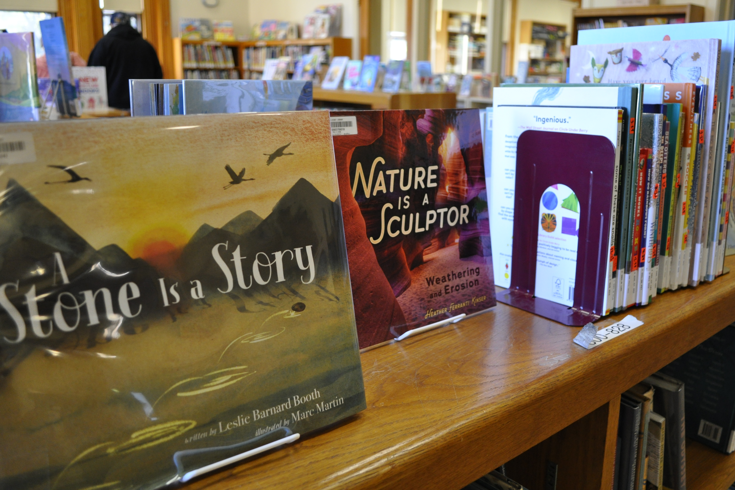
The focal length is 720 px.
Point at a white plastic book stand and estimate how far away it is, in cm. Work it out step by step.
Position in the image: (238, 457)
Edge pixels: (181, 479), (299, 435)
Size in pixels = √((299 - 181)² + (479 - 435)²) = 126 px
Actual size ≈ 10.0 cm
Distance from the camera = focal length · actual size / size in pixels = 720 · 10.0 / 126 = 57.1 cm
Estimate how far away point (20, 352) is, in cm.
51.3
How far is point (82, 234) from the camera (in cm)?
53.8
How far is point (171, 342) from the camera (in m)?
0.571
